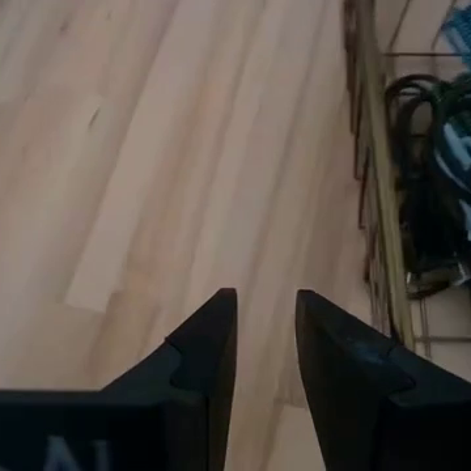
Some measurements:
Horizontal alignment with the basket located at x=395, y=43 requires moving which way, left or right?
Right, as far as I can tell.
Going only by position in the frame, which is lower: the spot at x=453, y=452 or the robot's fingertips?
In the frame, the spot at x=453, y=452 appears lower than the robot's fingertips.
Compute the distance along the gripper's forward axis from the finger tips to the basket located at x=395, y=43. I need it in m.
Estimated 0.196 meters.
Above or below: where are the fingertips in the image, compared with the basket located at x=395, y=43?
In the image, the fingertips are below the basket located at x=395, y=43.
